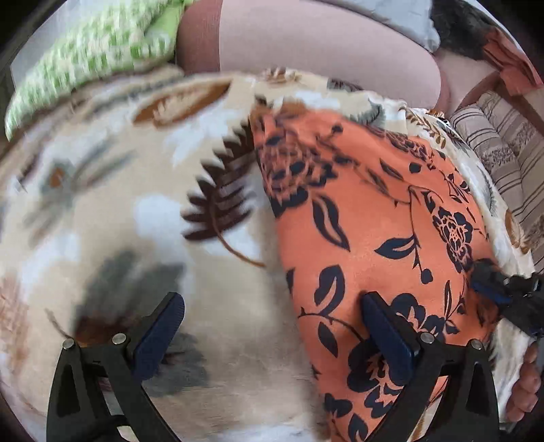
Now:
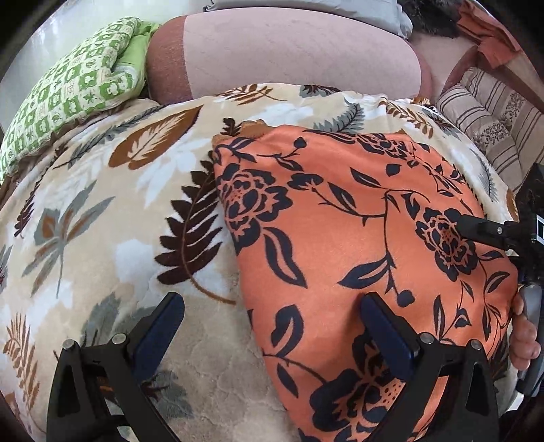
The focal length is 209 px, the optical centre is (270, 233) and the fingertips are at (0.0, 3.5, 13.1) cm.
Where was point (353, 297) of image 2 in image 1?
[388, 266]
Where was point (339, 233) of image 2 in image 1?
[376, 210]
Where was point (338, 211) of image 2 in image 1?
[375, 192]
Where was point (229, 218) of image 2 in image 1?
[272, 182]
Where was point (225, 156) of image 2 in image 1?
[269, 124]
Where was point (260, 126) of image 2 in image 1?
[301, 105]
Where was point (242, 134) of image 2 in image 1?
[284, 108]
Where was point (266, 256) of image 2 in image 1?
[314, 218]
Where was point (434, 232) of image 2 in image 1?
[445, 228]
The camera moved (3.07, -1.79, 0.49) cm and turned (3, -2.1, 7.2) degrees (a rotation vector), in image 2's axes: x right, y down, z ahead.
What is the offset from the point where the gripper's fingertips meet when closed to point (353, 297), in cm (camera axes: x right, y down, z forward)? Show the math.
In image 1: (388, 266)
Lens distortion: too large to triangulate
Estimated depth ≈ 9.8 cm
Right of the camera ≈ 4.2 cm
Down from the camera ≈ 3.3 cm
From the fingertips = (right, down, depth) − fingertips = (4.2, 3.3, 9.8) − (0.0, 3.5, 13.1) = (4.2, -0.2, -3.3) cm
Would closing now pinch that exact spot? maybe
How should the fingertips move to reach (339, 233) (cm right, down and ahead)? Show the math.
In image 1: (376, 210)
Lens distortion: too large to triangulate
Estimated depth ≈ 11.4 cm
Right of the camera = (x − centre x) × depth ÷ focal length = (339 − 270) × 11.4 ÷ 209 = 3.8 cm
Down from the camera = (y − centre y) × depth ÷ focal length = (233 − 233) × 11.4 ÷ 209 = 0.0 cm
From the fingertips = (right, down, depth) − fingertips = (3.8, 0.0, 11.4) − (0.0, 3.5, 13.1) = (3.8, -3.5, -1.7) cm
Would closing now pinch that exact spot? no
